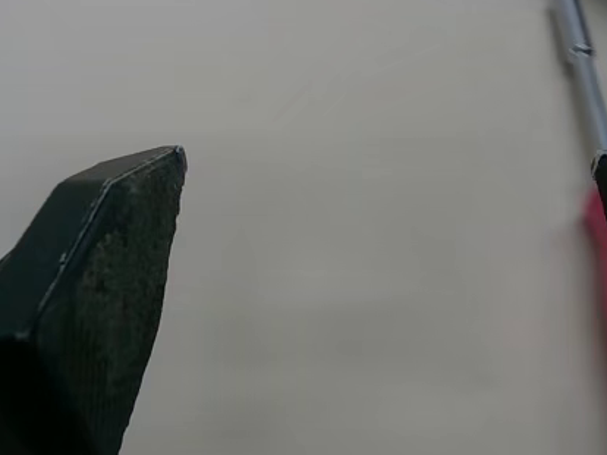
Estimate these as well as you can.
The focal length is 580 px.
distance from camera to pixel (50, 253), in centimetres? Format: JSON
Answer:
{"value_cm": 6.4}
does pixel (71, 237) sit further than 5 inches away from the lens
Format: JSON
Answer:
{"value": false}
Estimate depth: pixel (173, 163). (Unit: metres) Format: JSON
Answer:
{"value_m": 0.096}
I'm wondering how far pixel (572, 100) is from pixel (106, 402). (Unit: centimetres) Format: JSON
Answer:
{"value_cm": 17.0}
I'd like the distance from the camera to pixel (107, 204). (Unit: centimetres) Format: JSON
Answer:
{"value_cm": 7.0}
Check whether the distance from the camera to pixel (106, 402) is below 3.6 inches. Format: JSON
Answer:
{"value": true}
